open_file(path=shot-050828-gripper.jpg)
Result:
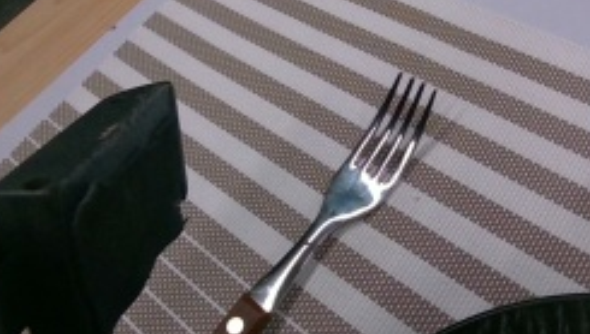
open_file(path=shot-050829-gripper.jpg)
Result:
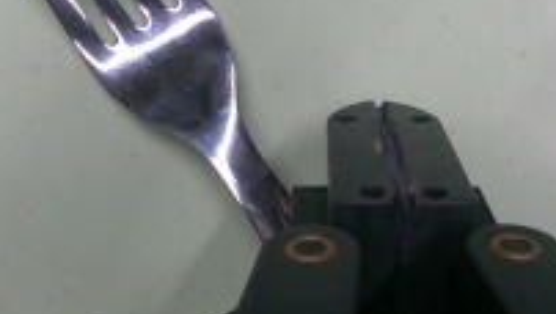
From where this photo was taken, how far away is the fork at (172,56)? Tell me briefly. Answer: Its depth is about 114 mm.
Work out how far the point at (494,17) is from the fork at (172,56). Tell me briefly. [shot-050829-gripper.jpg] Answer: roughly 63 mm
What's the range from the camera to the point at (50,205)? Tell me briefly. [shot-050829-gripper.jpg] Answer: 110 mm from the camera.
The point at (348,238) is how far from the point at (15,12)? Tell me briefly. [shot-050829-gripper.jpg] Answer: About 80 mm, straight-line.
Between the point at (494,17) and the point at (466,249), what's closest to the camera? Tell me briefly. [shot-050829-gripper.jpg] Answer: The point at (466,249) is nearer.
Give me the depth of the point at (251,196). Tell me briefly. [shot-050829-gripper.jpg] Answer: Looks like 109 mm.
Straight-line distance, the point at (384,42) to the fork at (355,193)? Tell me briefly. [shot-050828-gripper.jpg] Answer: 79 mm or so.
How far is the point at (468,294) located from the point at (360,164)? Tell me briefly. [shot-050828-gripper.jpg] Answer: 67 mm or so.
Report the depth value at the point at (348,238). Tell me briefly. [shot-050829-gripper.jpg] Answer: The depth is 75 mm.
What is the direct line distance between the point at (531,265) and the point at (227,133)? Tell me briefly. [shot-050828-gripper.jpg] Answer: They're about 141 mm apart.
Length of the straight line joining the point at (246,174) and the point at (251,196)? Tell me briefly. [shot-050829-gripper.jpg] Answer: Looks like 4 mm.
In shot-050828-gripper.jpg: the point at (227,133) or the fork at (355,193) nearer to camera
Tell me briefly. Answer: Should be the fork at (355,193).
